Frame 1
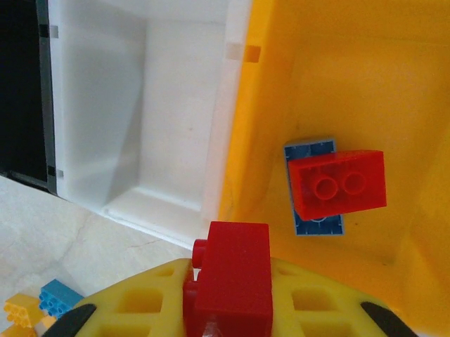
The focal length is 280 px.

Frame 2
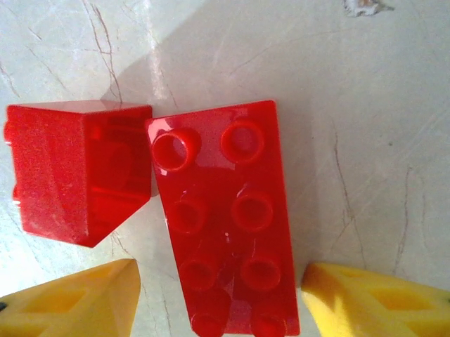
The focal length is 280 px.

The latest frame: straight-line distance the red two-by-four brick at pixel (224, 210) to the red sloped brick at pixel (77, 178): 3 cm
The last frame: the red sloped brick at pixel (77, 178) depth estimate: 6 cm
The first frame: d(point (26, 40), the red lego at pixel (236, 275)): 29 cm
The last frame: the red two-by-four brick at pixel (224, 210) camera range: 7 cm
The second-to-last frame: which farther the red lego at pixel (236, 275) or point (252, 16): point (252, 16)
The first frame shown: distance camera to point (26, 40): 25 cm
